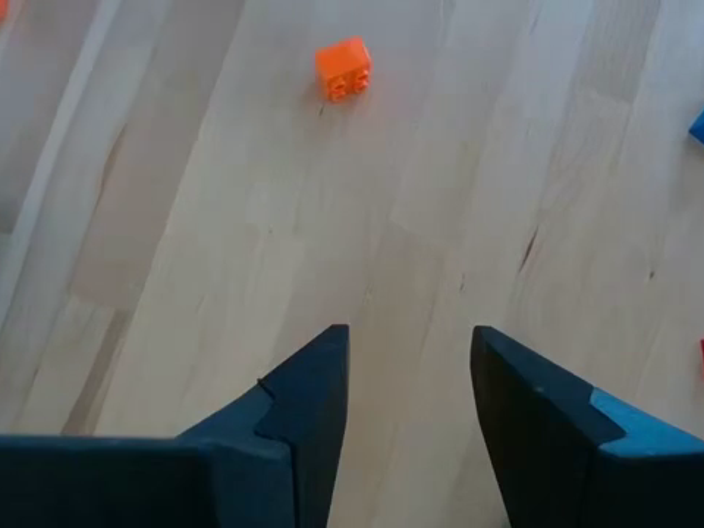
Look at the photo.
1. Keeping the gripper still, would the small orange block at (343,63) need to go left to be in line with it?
No
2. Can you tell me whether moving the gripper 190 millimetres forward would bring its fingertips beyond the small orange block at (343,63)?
No
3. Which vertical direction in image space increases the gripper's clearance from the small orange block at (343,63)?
Down
